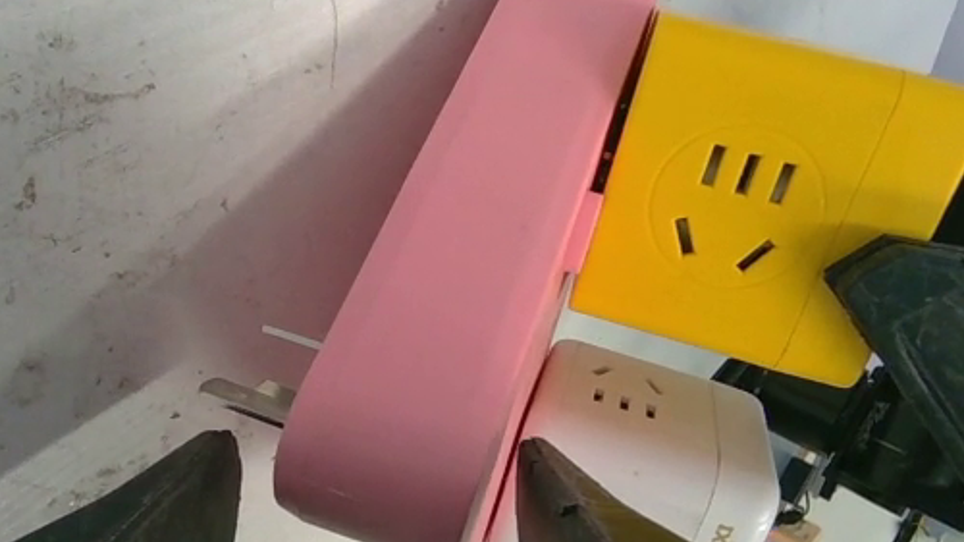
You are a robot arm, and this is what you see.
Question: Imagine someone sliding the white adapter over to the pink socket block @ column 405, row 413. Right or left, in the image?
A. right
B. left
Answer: B

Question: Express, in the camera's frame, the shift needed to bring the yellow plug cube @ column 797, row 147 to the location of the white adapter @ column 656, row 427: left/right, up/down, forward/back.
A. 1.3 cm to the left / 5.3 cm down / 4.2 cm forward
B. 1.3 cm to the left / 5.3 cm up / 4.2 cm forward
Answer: A

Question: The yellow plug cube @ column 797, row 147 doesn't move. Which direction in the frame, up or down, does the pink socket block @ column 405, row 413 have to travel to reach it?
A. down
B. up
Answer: B

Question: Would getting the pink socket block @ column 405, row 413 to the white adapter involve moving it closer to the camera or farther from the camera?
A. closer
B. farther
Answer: B

